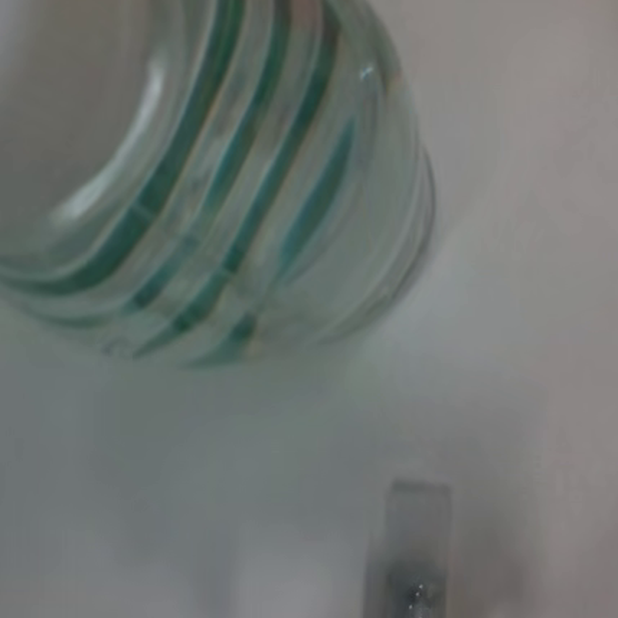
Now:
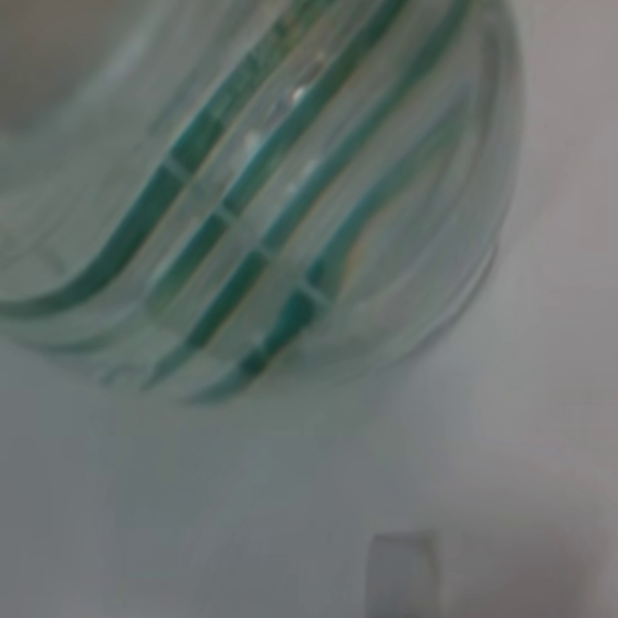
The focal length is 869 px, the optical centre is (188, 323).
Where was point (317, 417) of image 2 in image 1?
[287, 378]
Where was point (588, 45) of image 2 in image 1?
[513, 51]
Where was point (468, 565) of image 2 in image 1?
[417, 501]
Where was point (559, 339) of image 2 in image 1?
[491, 306]
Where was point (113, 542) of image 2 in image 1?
[113, 492]
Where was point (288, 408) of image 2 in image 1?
[262, 371]
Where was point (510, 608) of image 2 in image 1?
[453, 536]
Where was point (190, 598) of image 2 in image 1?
[181, 538]
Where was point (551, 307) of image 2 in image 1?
[483, 279]
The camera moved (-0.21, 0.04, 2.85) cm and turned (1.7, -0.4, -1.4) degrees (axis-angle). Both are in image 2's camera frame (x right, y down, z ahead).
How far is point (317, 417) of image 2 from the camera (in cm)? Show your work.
Same point in image 1: (287, 378)
Lens distortion: small
Corrected for the turn = (287, 378) rotated by (-1.7, 0.4, 1.4) degrees = (292, 406)
Parallax in x = 292 - 317 = -25 px
Pixels from centre = 292 - 188 = 104 px
Depth = (focal length * move right - pixels from centre * move ahead) / parallax = (869 * (-0.21) - 104 * 2.85) / (-25) = (-182.49 - 296.4) / (-25) = -478.89 / (-25) = 19.2 cm
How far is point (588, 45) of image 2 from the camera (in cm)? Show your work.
Same point in image 1: (513, 51)
Lens distortion: small
Corrected for the turn = (513, 51) rotated by (-1.7, 0.4, 1.4) degrees = (523, 86)
Parallax in x = 523 - 588 = -65 px
Pixels from centre = 523 - 188 = 335 px
Depth = (focal length * move right - pixels from centre * move ahead) / parallax = (869 * (-0.21) - 335 * 2.85) / (-65) = (-182.49 - 954.75) / (-65) = -1137.24 / (-65) = 17.5 cm
